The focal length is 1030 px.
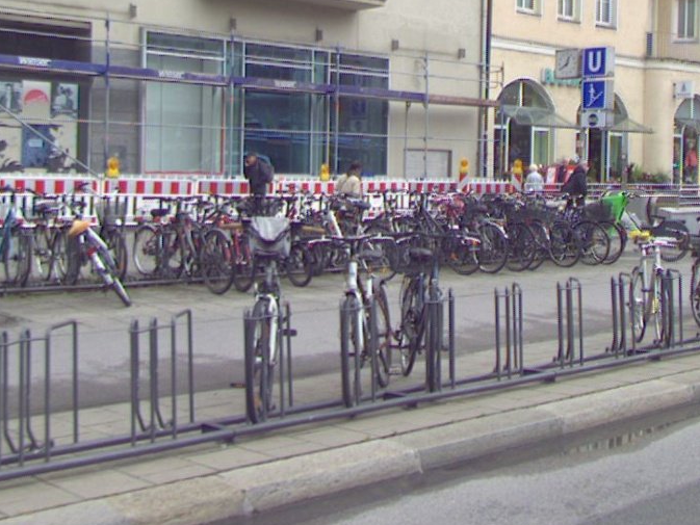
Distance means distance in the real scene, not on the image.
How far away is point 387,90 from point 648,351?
59.0ft

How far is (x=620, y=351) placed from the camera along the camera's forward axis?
8492 mm

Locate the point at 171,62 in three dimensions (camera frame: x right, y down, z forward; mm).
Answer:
(-4094, -4400, 23292)

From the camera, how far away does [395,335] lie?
7807 millimetres

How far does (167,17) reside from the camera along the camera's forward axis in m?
22.3

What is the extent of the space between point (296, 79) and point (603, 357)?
16.2m

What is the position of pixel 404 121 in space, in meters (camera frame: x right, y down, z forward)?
(1.42, -3.64, 27.31)

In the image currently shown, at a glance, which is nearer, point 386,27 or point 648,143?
point 386,27

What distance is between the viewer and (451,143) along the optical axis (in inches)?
1126

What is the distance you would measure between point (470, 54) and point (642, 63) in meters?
8.50

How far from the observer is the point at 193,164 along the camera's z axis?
944 inches

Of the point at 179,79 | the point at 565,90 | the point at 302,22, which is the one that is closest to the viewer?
the point at 179,79

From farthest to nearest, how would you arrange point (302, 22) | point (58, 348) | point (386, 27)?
point (386, 27) > point (302, 22) > point (58, 348)

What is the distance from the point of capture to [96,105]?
21323mm

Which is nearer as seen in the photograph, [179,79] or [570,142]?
[179,79]

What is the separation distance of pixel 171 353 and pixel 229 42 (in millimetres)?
16210

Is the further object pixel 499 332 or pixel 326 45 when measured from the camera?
pixel 326 45

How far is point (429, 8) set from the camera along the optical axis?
27.6m

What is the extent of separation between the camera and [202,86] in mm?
23916

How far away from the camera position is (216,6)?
23159mm

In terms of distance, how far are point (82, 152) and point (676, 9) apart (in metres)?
24.0

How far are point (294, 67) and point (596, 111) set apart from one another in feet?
24.8

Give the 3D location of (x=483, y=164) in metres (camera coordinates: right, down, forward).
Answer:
(3.76, -2.70, 29.23)
